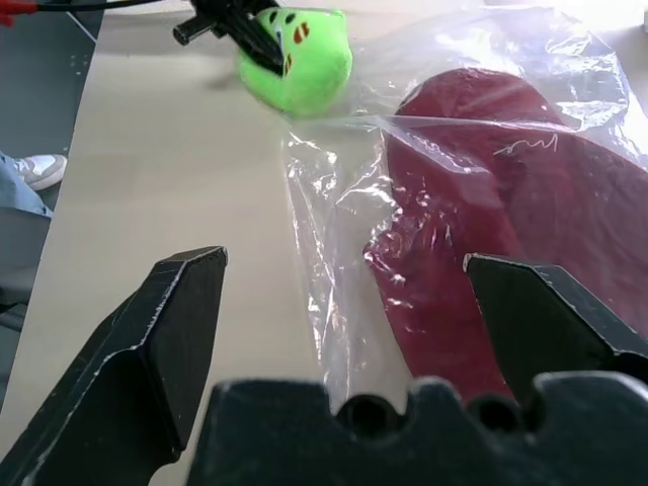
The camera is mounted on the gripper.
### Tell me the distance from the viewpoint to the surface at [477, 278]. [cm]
~9.7cm

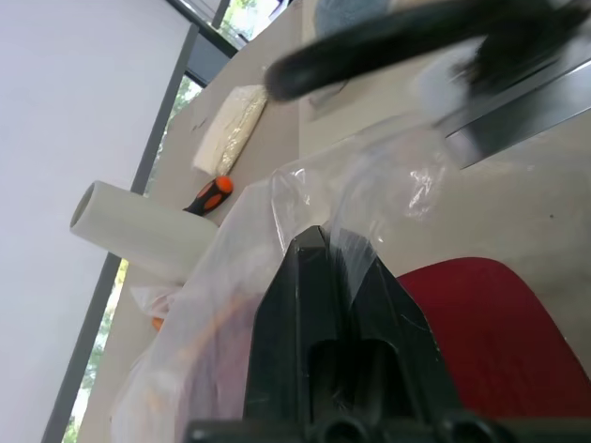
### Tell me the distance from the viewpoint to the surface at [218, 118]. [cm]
~46.3cm

